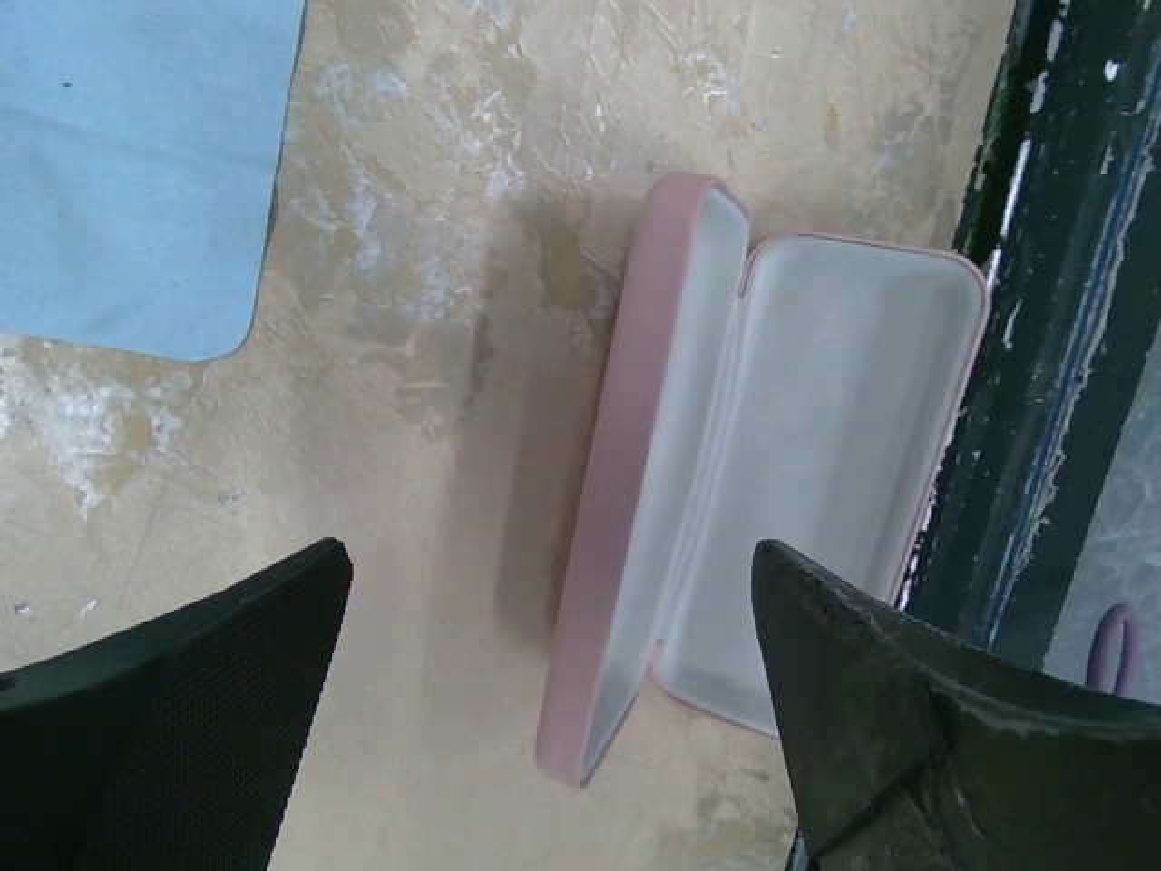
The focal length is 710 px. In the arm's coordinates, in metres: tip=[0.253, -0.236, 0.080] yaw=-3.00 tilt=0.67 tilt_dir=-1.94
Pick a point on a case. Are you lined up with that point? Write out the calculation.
Case: at (780, 398)
Where the gripper would land if it went straight down: (476, 471)
Gap right in the image: about 0.100 m
Gap up in the image: about 0.017 m
Image right, in the arm's axes = (cos(yaw), sin(yaw)) = (cos(-3.00), sin(-3.00)) = (-0.990, -0.141)
Image up, in the arm's axes = (-sin(yaw), cos(yaw)) = (0.141, -0.990)
Move = gap right * image right + gap up * image up = 0.100 * (-0.990, -0.141) + 0.017 * (0.141, -0.990) = (-0.097, -0.031) m
Target = tip + move = (0.253, -0.236) + (-0.097, -0.031) = (0.156, -0.267) m
Distance to move = sqrt((-0.097)^2 + (-0.031)^2) = 0.102 m
Lined up (within 0.02 m)? 0.102 >= 0.02, so no
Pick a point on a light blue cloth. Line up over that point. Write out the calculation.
Light blue cloth: at (142, 107)
Where the gripper would land if it went straight down: (476, 471)
Gap right in the image: about -0.074 m
Gap up in the image: about 0.093 m
Image right, in the arm's axes = (cos(yaw), sin(yaw)) = (cos(-3.00), sin(-3.00)) = (-0.990, -0.141)
Image up, in the arm's axes = (-sin(yaw), cos(yaw)) = (0.141, -0.990)
Move = gap right * image right + gap up * image up = -0.074 * (-0.990, -0.141) + 0.093 * (0.141, -0.990) = (0.086, -0.082) m
Target = tip + move = (0.253, -0.236) + (0.086, -0.082) = (0.339, -0.318) m
Distance to move = sqrt(0.086^2 + (-0.082)^2) = 0.119 m
Lined up before the move (within 0.02 m)? 0.119 >= 0.02, so no
